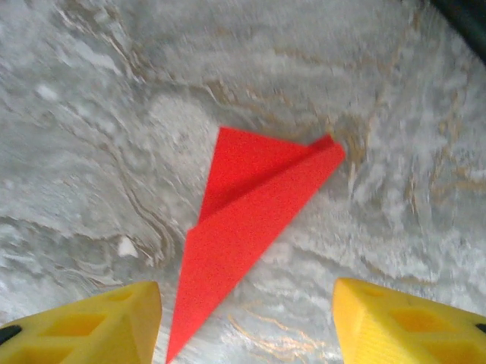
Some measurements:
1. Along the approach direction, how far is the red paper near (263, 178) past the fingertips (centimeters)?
11.3 centimeters
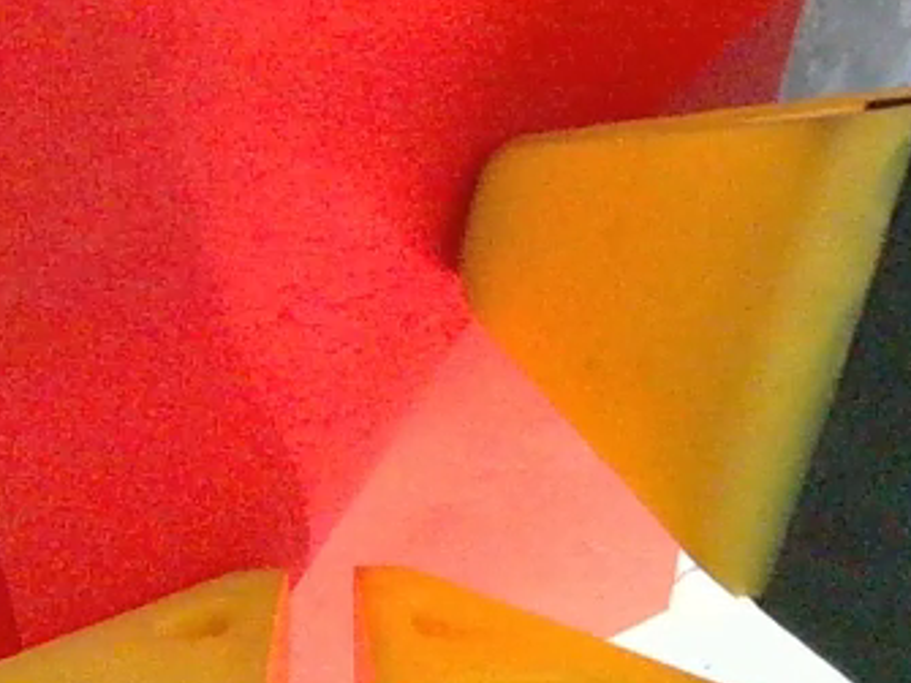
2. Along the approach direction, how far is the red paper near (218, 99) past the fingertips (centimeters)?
0.9 centimeters
